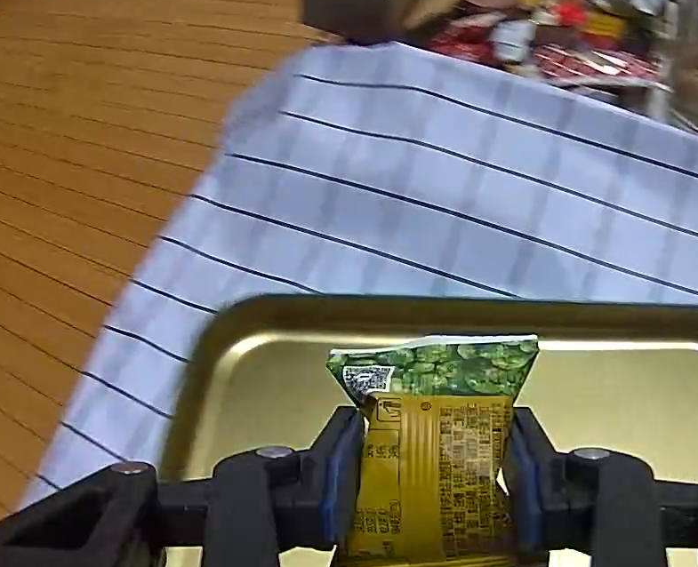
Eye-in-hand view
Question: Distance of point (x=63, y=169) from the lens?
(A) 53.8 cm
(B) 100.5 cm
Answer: B

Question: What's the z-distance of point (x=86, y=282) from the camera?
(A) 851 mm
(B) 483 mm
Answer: A

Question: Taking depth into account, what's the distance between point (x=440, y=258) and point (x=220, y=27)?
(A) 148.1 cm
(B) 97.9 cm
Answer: B

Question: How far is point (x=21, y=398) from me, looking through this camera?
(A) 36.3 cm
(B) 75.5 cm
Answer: B

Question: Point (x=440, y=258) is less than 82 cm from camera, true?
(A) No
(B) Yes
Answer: B

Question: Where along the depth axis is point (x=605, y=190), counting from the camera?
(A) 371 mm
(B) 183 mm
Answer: A

